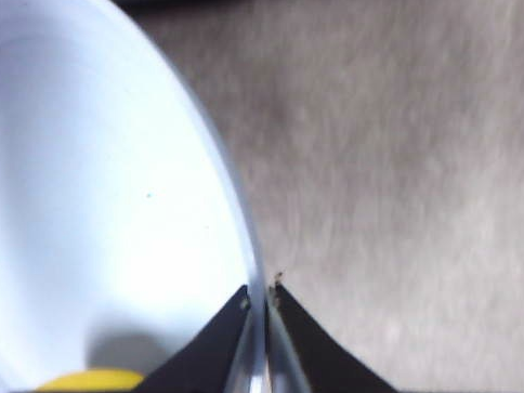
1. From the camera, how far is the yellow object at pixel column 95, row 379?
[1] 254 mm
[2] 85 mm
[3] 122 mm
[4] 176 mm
[4]
